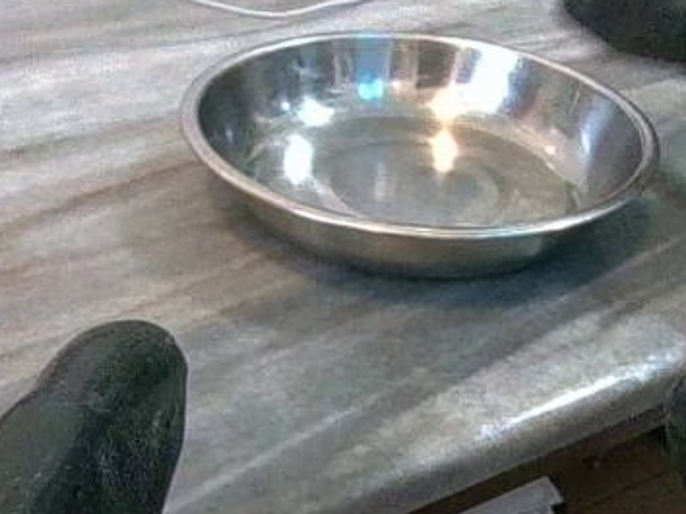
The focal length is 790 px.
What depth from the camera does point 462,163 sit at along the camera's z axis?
29.3 cm

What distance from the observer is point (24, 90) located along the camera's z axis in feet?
1.127

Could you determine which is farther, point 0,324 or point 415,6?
point 415,6

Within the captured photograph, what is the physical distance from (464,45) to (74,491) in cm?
27.9

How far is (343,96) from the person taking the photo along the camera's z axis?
0.319 metres

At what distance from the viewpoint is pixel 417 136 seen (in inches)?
12.17

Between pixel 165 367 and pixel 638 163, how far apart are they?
0.190m

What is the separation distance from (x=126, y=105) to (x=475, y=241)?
0.178 m

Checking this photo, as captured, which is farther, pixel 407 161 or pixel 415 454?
pixel 407 161

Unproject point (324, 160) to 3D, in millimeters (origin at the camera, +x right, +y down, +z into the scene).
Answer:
(-6, -35, 293)

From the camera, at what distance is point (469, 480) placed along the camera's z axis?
186 mm

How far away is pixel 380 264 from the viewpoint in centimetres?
23.0

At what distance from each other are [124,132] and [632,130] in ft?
0.607

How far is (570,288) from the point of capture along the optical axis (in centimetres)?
23.4

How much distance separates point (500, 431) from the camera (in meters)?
0.188

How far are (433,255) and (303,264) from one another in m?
0.041

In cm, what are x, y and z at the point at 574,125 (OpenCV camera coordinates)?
(8.6, -4.9, 29.5)

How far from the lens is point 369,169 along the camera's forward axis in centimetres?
28.7

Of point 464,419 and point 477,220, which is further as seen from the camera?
point 477,220

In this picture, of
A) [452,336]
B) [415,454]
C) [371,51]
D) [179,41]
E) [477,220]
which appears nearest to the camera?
[415,454]

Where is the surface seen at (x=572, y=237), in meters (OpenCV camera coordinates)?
(0.068, -0.006, 0.231)

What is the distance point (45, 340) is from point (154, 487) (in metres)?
0.132

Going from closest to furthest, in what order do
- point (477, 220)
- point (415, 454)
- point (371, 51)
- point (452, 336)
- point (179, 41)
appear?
point (415, 454), point (452, 336), point (477, 220), point (371, 51), point (179, 41)
